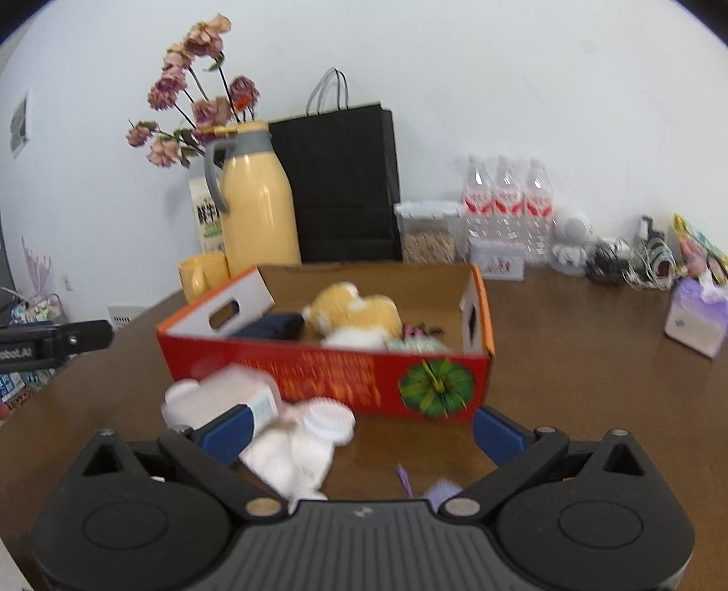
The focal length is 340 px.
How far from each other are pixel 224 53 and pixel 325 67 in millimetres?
300

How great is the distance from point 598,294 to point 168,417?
63.5 centimetres

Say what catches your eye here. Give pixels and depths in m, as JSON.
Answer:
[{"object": "white round lid", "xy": [327, 421], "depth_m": 0.251}, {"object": "yellow plush toy", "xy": [354, 313], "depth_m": 0.325}, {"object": "white cloth", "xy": [291, 459], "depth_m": 0.235}, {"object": "red cardboard box", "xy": [347, 378], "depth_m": 0.270}, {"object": "dark blue pouch", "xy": [267, 325], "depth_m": 0.390}]

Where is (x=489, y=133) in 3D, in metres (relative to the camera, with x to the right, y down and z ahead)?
(0.253, -0.396, 0.572)

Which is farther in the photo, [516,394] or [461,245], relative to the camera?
[461,245]

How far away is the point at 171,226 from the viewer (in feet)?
2.88

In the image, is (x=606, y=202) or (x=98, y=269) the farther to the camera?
(x=98, y=269)

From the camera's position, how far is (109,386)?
1.141ft

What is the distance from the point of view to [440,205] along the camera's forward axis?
58.0cm

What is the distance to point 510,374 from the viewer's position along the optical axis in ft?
1.06

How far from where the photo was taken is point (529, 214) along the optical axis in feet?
1.90

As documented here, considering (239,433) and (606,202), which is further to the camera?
(606,202)

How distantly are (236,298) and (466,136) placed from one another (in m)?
0.54

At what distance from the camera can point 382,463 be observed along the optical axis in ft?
0.79

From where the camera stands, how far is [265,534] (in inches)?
1.84

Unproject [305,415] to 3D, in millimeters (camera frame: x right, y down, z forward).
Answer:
(-48, 71, 266)

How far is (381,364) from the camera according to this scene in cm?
25.4

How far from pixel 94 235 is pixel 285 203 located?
3.452ft
